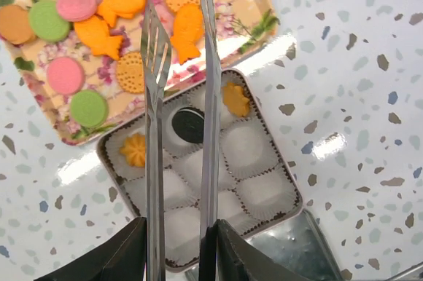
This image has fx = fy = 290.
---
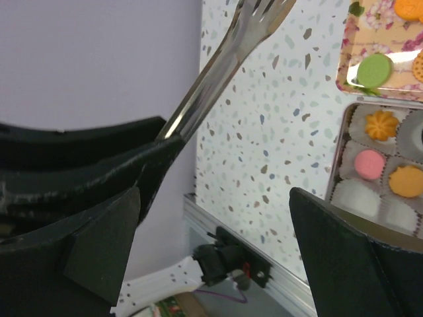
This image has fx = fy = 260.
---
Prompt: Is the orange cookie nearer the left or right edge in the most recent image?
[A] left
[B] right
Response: B

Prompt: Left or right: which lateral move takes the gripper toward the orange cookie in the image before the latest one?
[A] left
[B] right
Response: A

